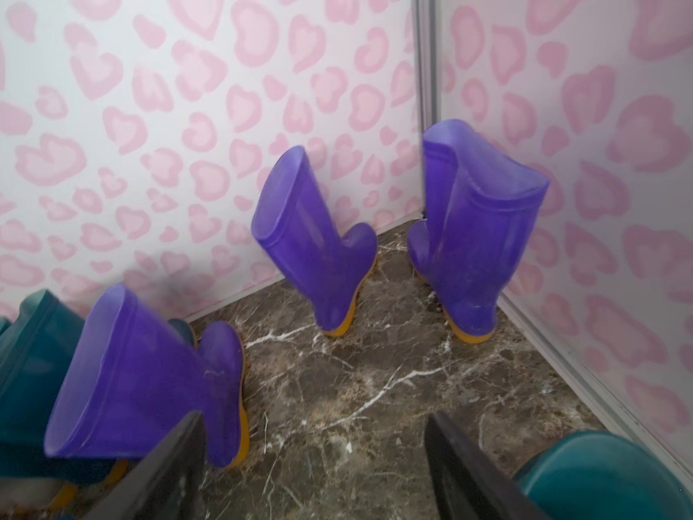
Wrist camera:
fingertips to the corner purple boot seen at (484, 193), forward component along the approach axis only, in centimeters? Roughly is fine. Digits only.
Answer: 19
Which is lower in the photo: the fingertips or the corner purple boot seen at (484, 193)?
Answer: the fingertips
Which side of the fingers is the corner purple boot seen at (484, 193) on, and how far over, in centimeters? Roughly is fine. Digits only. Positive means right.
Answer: 15
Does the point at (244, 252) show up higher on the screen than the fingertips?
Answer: yes
